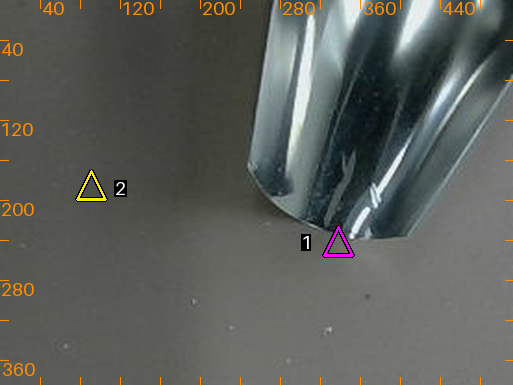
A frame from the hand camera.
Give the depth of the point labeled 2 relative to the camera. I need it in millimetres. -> Approximately 355 millimetres.
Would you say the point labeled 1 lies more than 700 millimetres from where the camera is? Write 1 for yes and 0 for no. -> 0
